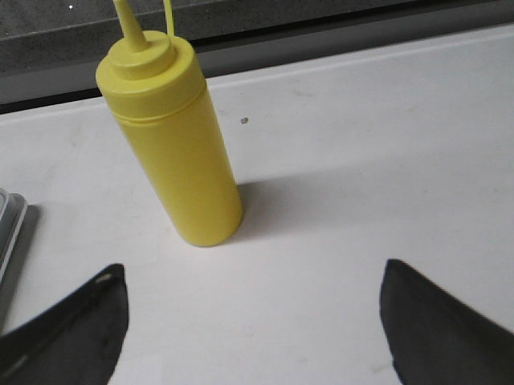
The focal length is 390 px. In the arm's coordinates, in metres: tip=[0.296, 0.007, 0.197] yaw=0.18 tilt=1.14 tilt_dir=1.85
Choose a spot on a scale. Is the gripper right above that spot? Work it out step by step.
Scale: pixel (9, 225)
Spot straight below the gripper: below the image
Gap right in the image ≈ -0.260 m
Gap up in the image ≈ 0.170 m
Image right, in the arm's axes = (cos(yaw), sin(yaw)) = (cos(0.18), sin(0.18)) = (0.984, 0.179)
Image up, in the arm's axes = (-sin(yaw), cos(yaw)) = (-0.179, 0.984)
Move = gap right * image right + gap up * image up = -0.260 * (0.984, 0.179) + 0.170 * (-0.179, 0.984) = (-0.286, 0.121) m
New position = tip + move = (0.296, 0.007) + (-0.286, 0.121) = (0.010, 0.128) m
Length of the move = sqrt((-0.286)^2 + 0.121^2) = 0.311 m
Lined up (within 0.02 m)? 0.311 >= 0.02, so no
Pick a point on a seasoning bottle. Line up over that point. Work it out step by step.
Seasoning bottle: pixel (173, 140)
Spot straight below the gripper: below the image
Gap right in the image ≈ -0.058 m
Gap up in the image ≈ 0.123 m
Image right, in the arm's axes = (cos(yaw), sin(yaw)) = (cos(0.18), sin(0.18)) = (0.984, 0.179)
Image up, in the arm's axes = (-sin(yaw), cos(yaw)) = (-0.179, 0.984)
Move = gap right * image right + gap up * image up = -0.058 * (0.984, 0.179) + 0.123 * (-0.179, 0.984) = (-0.079, 0.111) m
New position = tip + move = (0.296, 0.007) + (-0.079, 0.111) = (0.217, 0.118) m
Length of the move = sqrt((-0.079)^2 + 0.111^2) = 0.136 m
Lined up before moving (within 0.02 m)? 0.136 >= 0.02, so no
